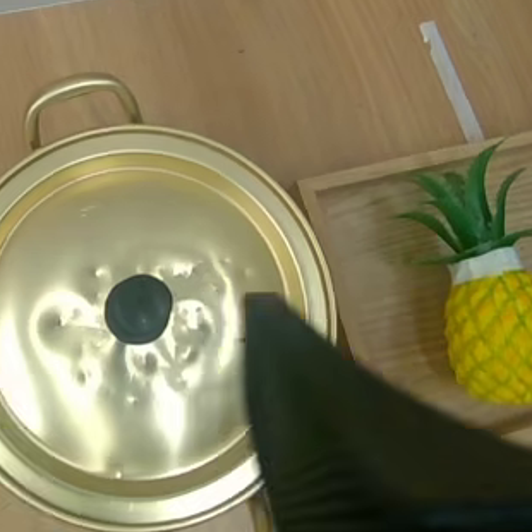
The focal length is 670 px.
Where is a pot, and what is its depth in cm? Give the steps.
Position in the image: (100, 272)
Edges: (39, 507), (252, 165)
Size in pixels = sqrt((252 - 39)^2 + (507 - 165)^2) = 403 px
Real size ≈ 17.0 cm
Distance = focal length * real size / size in pixels = 670 * 17.0 / 403 = 28.3 cm
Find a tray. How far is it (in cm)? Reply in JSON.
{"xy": [390, 297], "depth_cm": 36.7}
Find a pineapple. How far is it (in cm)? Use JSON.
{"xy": [508, 332], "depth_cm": 31.0}
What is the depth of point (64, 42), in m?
0.410
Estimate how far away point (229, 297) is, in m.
0.291
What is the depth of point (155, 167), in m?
0.312
